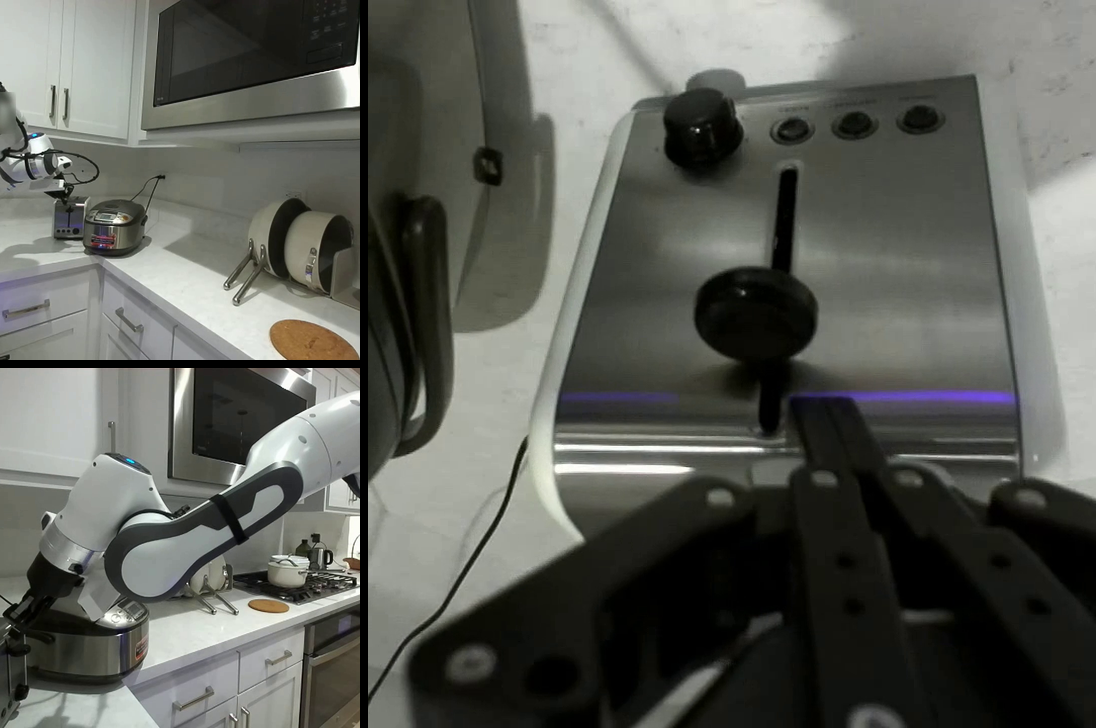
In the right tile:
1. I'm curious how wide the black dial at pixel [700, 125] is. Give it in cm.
Roughly 2.7 cm.
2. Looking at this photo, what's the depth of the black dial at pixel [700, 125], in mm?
Roughly 258 mm.
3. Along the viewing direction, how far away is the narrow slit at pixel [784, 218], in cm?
Roughly 25.1 cm.
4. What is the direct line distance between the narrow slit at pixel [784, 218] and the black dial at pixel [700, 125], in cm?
Roughly 4.4 cm.
